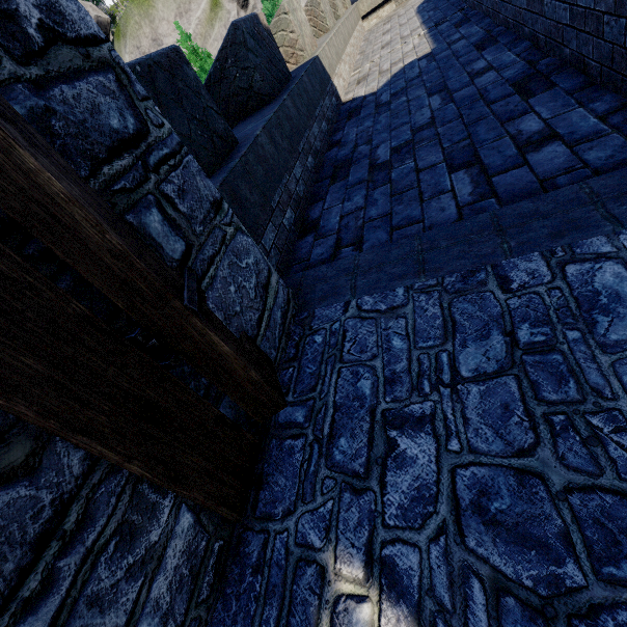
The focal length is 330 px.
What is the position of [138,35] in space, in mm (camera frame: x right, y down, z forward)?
(-20668, -32773, 38798)

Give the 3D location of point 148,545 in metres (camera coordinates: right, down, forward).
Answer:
(-0.64, 0.90, 1.28)

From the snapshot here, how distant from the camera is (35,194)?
1068mm

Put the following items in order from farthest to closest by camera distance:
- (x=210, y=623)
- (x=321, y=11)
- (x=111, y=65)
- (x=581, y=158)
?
(x=321, y=11)
(x=581, y=158)
(x=111, y=65)
(x=210, y=623)

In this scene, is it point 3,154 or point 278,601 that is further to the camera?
point 278,601

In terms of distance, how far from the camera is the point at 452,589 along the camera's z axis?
1.19 metres

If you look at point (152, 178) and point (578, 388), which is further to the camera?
point (152, 178)

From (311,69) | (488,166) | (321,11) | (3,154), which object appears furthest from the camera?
(321,11)

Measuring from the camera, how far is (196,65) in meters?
18.6

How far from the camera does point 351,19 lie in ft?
37.7

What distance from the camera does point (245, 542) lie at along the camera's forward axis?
5.45ft

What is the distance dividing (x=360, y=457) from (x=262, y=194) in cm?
263

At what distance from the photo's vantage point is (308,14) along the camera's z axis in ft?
30.6

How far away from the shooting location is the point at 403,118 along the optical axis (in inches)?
188

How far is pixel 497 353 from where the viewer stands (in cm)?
170

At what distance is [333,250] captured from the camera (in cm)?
327

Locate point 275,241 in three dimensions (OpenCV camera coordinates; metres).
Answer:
(-0.39, -0.73, 3.36)

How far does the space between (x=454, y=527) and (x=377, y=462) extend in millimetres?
409

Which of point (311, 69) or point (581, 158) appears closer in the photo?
point (581, 158)

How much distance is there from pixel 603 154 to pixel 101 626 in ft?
12.1

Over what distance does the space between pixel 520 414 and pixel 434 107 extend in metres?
4.52

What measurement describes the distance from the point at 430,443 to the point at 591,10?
3.82 meters

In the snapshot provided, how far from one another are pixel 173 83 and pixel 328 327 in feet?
8.47
